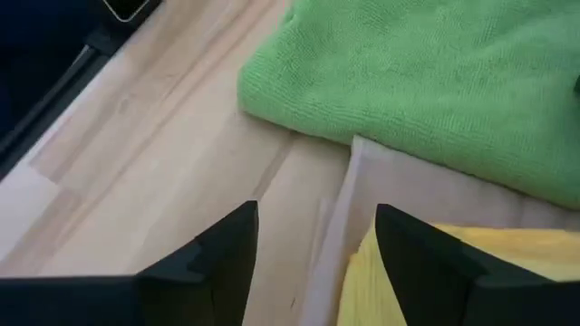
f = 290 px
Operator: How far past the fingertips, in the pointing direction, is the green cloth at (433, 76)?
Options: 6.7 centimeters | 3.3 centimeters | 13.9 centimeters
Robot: 6.7 centimeters
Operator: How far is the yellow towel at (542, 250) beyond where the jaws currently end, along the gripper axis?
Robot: 0.6 centimeters
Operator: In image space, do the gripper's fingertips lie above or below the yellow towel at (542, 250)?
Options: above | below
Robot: above
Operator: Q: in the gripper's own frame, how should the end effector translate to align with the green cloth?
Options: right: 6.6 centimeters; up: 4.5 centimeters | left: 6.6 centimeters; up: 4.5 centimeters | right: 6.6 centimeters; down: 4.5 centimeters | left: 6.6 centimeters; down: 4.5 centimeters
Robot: right: 6.6 centimeters; up: 4.5 centimeters
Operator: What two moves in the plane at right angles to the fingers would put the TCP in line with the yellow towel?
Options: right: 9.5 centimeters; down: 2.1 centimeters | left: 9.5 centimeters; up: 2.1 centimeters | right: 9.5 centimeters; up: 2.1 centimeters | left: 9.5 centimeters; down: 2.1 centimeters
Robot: right: 9.5 centimeters; down: 2.1 centimeters
